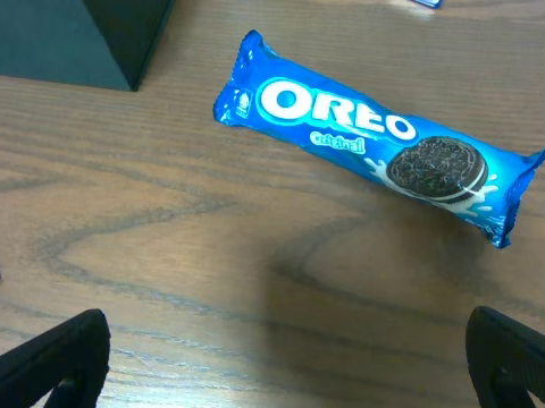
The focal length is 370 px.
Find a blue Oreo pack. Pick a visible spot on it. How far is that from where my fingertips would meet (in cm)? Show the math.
Where the fingertips would meet: at (280, 337), depth ~ 9.5 cm
Blue Oreo pack: at (445, 169), depth ~ 18.5 cm
Forward = object depth - fingertip depth = 18.5 - 9.5 = 9.0 cm
Right of the fingertips ~ 8.3 cm
Down from the fingertips ~ -5.1 cm
Distance = sqrt(forward**2 + right**2 + down**2) = sqrt(9.0**2 + 8.3**2 + (-5.1)**2) = 13.3 cm
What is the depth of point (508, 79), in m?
0.258
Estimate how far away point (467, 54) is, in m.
0.268
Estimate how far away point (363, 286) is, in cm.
20.2
